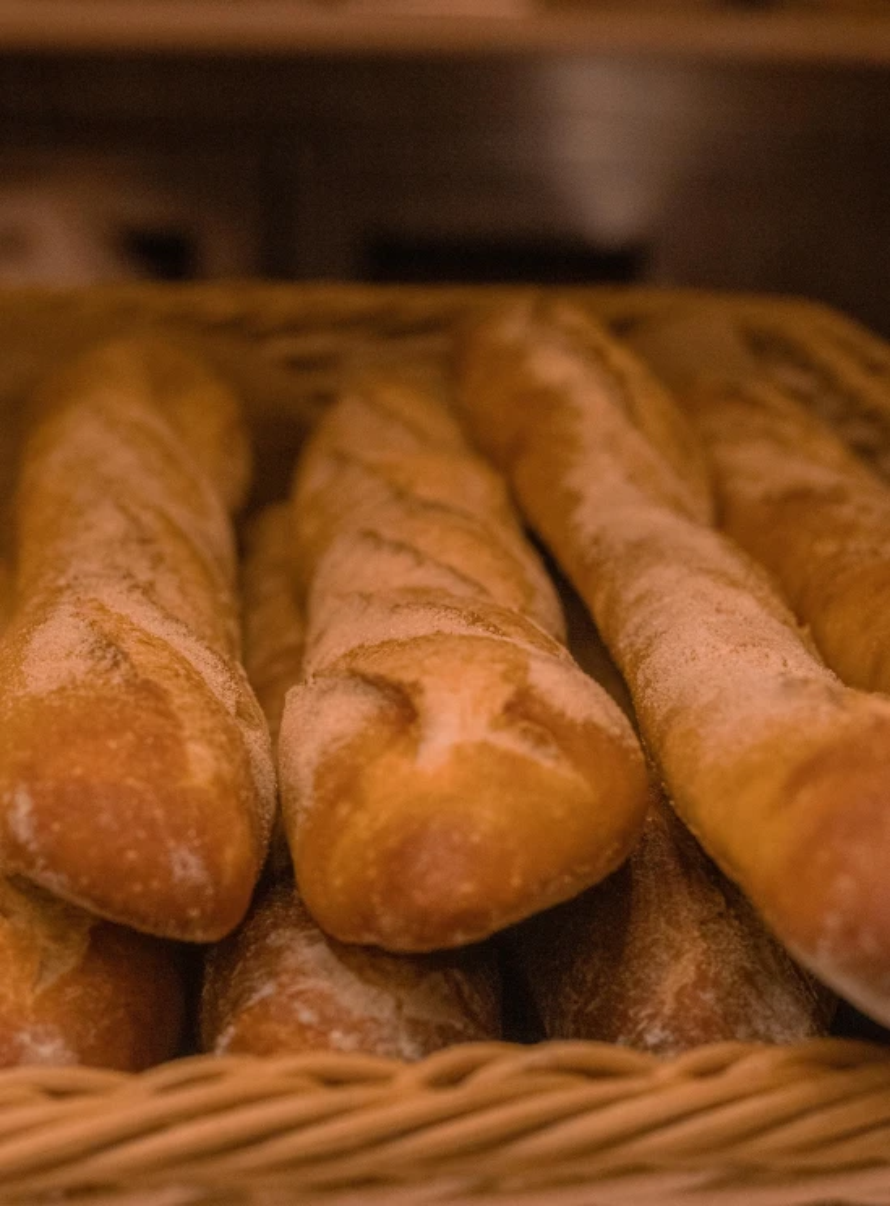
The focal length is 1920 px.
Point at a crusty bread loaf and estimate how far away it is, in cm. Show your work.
Pixel: (435, 692)
Edges: (372, 376), (483, 936)
Apparent size = √((483 − 372)² + (936 − 376)²) = 571 px
Physical size ≈ 15.0 cm
Distance from the camera = focal length × physical size / apparent size = 1920 × 15.0 / 571 = 50.4 cm
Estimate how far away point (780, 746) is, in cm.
48.0
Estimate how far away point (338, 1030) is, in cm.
48.1
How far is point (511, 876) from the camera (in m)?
0.47
